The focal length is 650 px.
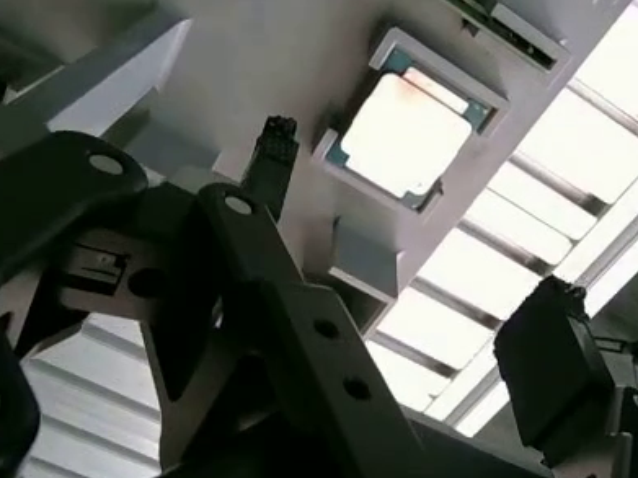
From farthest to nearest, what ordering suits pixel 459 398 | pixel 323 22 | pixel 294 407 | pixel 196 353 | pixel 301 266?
pixel 459 398 > pixel 301 266 > pixel 323 22 > pixel 196 353 > pixel 294 407

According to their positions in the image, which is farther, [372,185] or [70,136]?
[372,185]

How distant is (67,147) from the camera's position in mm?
106

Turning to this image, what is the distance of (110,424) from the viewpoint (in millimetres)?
392

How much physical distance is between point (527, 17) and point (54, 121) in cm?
17.9

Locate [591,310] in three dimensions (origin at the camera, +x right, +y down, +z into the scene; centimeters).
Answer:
(14.1, 3.7, 32.3)

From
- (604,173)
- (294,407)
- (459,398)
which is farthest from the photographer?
(459,398)

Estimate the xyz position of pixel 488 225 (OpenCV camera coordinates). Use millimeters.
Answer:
(81, -6, 307)

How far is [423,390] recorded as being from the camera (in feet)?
1.181

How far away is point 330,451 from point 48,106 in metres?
0.130

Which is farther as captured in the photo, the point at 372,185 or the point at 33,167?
the point at 372,185

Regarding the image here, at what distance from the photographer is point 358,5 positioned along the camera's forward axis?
256 mm

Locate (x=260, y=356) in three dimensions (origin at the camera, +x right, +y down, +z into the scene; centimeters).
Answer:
(-0.8, 1.6, 8.9)

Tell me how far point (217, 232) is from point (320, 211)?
7.89 inches

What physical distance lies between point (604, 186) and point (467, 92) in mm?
86

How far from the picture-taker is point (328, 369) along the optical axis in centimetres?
7.9

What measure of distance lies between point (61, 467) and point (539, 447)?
371mm

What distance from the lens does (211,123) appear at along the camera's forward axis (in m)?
0.285

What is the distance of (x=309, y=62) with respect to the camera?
0.268 m

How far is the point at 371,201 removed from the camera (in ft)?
0.971

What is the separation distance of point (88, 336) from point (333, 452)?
31.8 cm

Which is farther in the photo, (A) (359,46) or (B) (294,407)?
(A) (359,46)

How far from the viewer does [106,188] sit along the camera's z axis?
10.1 cm
